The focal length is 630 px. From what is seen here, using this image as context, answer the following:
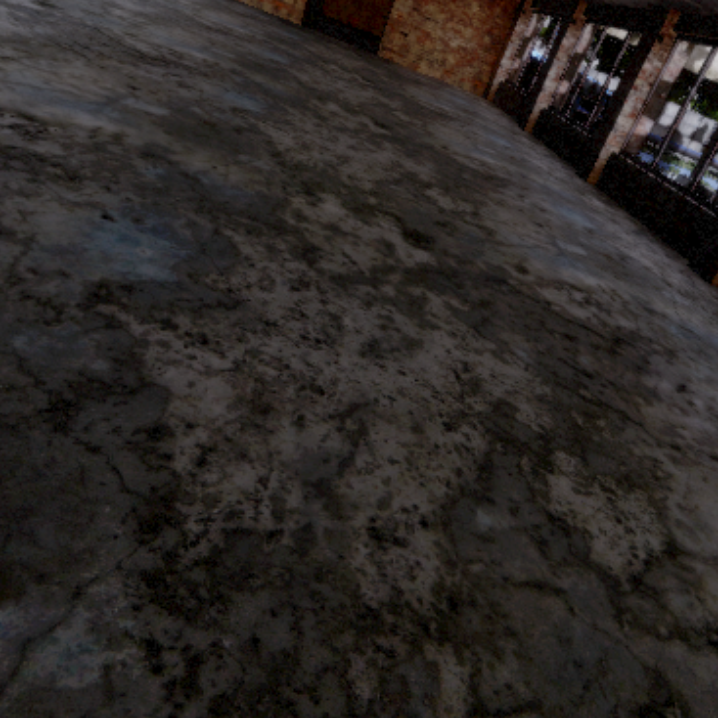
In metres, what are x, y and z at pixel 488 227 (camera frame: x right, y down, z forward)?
(1.34, -1.36, 6.20)

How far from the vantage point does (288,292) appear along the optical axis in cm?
364

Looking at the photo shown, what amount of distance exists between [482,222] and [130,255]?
3.90 metres

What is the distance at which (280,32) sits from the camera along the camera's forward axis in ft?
48.4

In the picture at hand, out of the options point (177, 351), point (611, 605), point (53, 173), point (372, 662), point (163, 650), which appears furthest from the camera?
point (53, 173)

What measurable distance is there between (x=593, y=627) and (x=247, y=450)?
1408mm

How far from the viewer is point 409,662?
1920 millimetres

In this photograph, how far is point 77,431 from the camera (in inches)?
90.6

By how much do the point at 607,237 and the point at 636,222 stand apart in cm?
220

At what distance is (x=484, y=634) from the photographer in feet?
6.79

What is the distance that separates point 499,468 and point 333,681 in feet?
4.30

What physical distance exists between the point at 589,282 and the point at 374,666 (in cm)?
473

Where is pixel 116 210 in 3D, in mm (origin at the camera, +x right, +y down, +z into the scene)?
(-1400, -895, 3830)

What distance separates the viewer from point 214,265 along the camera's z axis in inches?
143

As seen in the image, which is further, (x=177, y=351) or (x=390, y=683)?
(x=177, y=351)

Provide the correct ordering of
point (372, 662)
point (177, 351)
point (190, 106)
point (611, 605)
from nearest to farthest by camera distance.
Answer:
1. point (372, 662)
2. point (611, 605)
3. point (177, 351)
4. point (190, 106)

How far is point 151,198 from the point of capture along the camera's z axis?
163 inches

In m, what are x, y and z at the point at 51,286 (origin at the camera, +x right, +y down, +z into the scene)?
(-1.35, -0.34, 2.97)

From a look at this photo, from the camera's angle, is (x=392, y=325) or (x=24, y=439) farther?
(x=392, y=325)

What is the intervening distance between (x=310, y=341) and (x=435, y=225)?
282cm

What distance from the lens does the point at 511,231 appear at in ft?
20.9

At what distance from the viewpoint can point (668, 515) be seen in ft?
9.62

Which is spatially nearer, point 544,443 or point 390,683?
point 390,683
